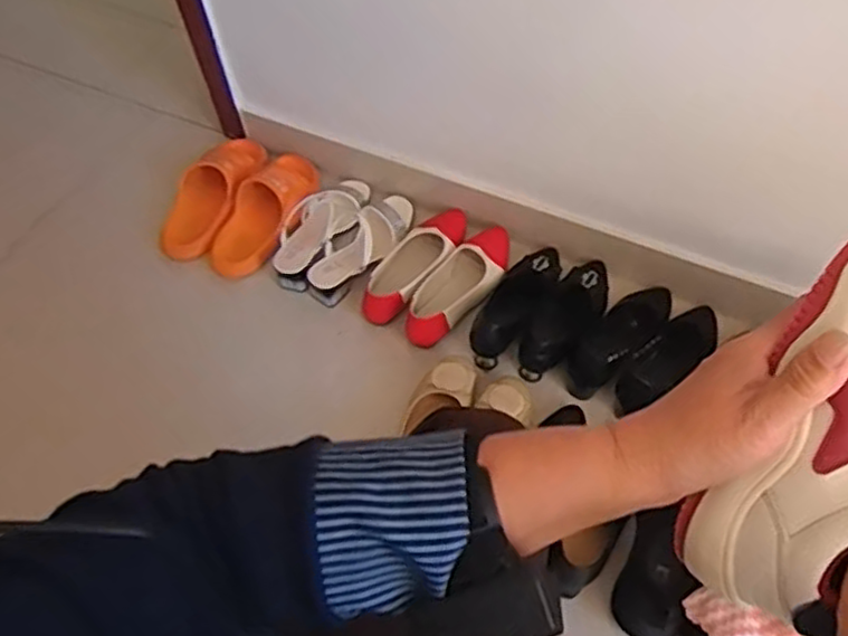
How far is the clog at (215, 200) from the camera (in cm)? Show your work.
Edge pixels: (244, 138), (165, 255)
Real size across the view ≈ 23.6 cm
Size in pixels = √((244 - 165)² + (255 - 138)²) = 141 px
Focal length ≈ 760 px
Distance from the camera = focal length × real size / size in pixels = 760 × 23.6 / 141 = 127.2 cm
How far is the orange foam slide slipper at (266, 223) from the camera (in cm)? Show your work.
Edge pixels: (300, 156), (218, 274)
Real size across the view ≈ 24.0 cm
Size in pixels = √((300 - 218)² + (274 - 156)²) = 144 px
Distance from the camera = focal length × real size / size in pixels = 760 × 24.0 / 144 = 126.7 cm
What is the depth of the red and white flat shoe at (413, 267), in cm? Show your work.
Edge pixels: (459, 209), (364, 319)
Real size across the view ≈ 22.9 cm
Size in pixels = √((459 - 364)² + (319 - 209)²) = 145 px
Distance from the camera = focal length × real size / size in pixels = 760 × 22.9 / 145 = 120.0 cm
